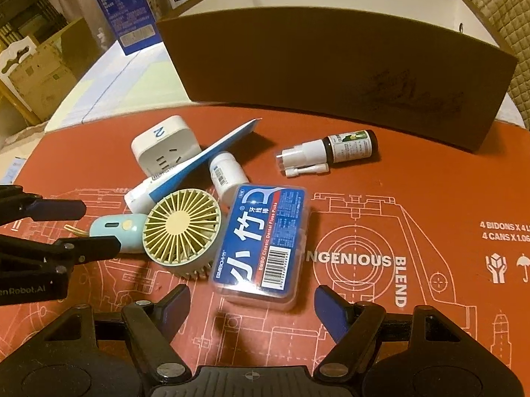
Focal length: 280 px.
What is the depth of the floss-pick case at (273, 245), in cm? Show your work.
Physical size ≈ 5.3 cm
Edge pixels: (224, 236), (304, 252)
Size in pixels = √((304 − 224)² + (252 − 236)²) = 82 px
Depth = focal length × physical size ÷ size in pixels = 280 × 5.3 ÷ 82 = 18.1 cm
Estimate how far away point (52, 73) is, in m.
0.830
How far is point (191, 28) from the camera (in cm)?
21.5
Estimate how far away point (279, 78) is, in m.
0.242
